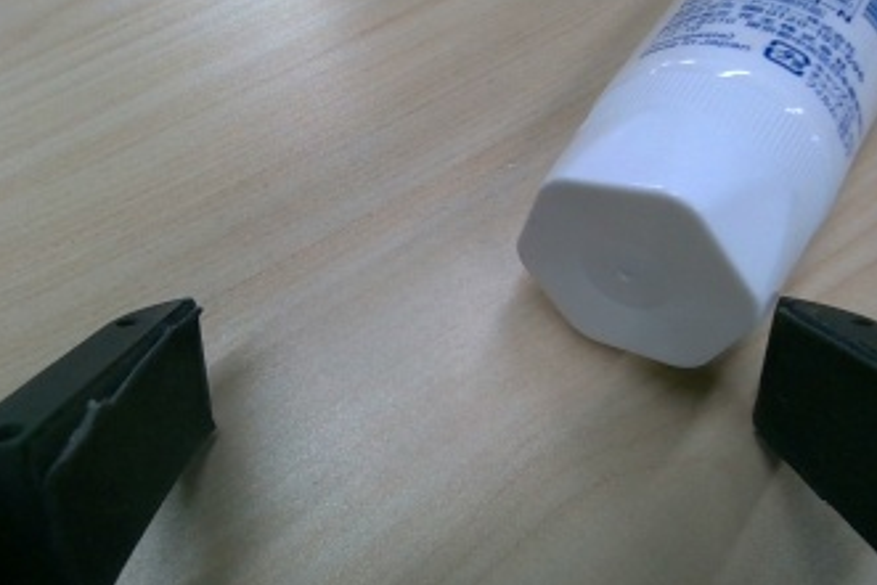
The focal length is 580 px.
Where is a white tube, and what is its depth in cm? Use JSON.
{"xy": [722, 165], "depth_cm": 7.4}
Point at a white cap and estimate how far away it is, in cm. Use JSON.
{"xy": [642, 266], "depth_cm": 8.1}
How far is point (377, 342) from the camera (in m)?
0.107
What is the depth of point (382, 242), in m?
0.117
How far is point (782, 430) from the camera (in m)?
0.083
